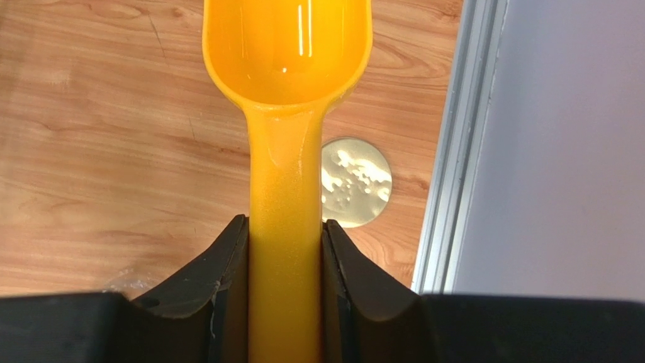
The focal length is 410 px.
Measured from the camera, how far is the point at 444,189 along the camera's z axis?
0.418 meters

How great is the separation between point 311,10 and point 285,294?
9.9 cm

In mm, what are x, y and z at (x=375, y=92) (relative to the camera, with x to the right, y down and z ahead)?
(49, -84, 391)

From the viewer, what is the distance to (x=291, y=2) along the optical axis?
0.477 feet

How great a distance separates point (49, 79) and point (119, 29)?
0.076 metres

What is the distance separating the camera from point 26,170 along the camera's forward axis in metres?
0.336

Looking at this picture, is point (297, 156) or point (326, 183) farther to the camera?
point (326, 183)

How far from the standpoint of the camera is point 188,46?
1.167ft

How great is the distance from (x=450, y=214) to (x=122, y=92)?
341 mm

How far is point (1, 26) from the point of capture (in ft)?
1.066

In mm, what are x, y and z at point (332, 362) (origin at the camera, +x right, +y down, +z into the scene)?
(2, 41, 92)

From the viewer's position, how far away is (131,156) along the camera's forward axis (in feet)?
1.157

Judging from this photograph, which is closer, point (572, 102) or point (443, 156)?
point (572, 102)

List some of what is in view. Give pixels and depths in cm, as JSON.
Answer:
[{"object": "yellow scoop", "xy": [288, 39], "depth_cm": 14.5}]

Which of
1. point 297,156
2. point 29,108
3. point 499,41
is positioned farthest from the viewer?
point 499,41

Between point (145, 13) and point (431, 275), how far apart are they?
0.368m

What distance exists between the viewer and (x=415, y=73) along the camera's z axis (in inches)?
15.60

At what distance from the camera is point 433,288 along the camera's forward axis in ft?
1.381
